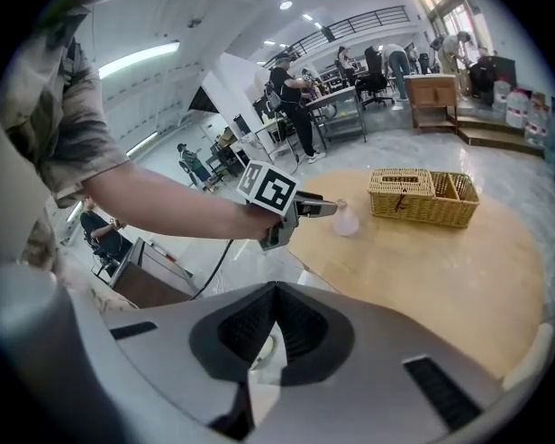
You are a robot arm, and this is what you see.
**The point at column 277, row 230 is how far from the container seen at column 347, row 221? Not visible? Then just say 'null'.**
Roughly 0.24 m

